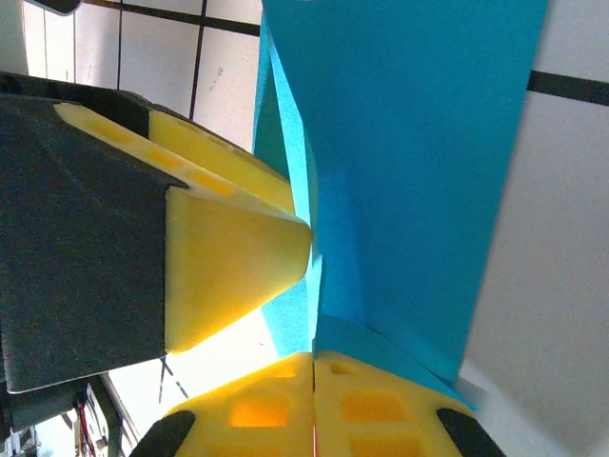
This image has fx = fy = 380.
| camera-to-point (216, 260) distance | 7.4 centimeters |
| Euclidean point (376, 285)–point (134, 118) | 9.5 centimeters |
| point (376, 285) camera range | 11.4 centimeters |
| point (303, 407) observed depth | 6.5 centimeters |
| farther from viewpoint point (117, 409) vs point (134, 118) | point (117, 409) |
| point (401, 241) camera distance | 10.7 centimeters |
